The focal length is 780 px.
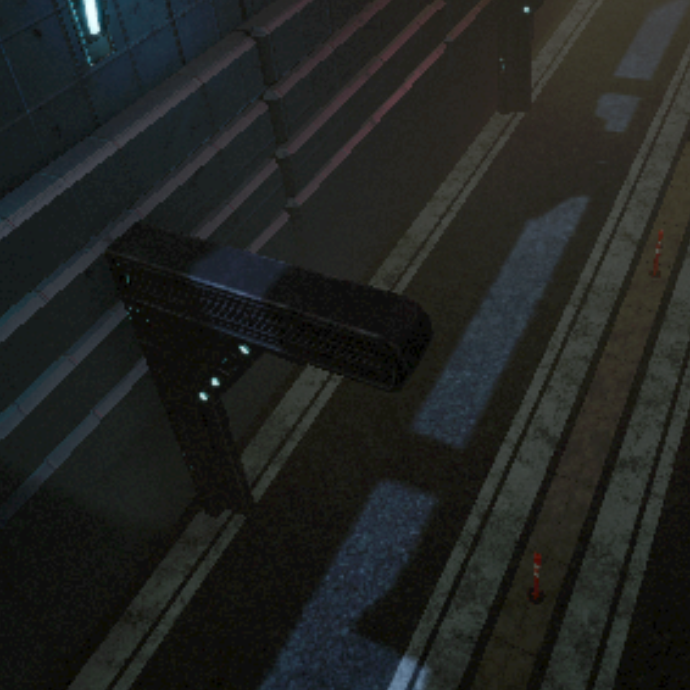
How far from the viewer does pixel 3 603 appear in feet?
29.8

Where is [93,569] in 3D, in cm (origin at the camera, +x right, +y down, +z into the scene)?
(-321, 276, 1034)

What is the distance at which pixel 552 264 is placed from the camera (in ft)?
48.2

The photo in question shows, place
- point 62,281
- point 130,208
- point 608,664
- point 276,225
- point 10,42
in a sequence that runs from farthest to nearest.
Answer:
point 276,225 > point 608,664 > point 130,208 > point 62,281 > point 10,42

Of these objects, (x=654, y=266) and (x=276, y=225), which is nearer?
(x=276, y=225)

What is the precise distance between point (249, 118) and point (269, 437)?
5157 millimetres

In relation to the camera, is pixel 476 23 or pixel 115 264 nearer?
pixel 115 264

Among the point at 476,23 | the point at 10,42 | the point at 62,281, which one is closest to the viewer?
the point at 10,42

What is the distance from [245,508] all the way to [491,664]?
12.4ft

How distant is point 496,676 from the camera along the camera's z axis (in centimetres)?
992

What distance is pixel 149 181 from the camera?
8.66 metres

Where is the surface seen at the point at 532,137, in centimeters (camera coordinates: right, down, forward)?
(433, -485, 1775)

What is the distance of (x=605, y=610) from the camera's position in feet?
33.9

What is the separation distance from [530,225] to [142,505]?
9.16 m

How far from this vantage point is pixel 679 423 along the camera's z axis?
12038 millimetres

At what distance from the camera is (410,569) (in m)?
10.9

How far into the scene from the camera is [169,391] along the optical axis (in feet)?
32.1

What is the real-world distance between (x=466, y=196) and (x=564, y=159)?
2466 mm

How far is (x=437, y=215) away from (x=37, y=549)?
10.1 m

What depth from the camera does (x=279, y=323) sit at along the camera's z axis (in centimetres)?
762

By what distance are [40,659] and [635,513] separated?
7786 millimetres

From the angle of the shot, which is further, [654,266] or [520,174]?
[520,174]

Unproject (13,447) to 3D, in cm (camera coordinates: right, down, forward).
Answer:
(-343, 101, 815)
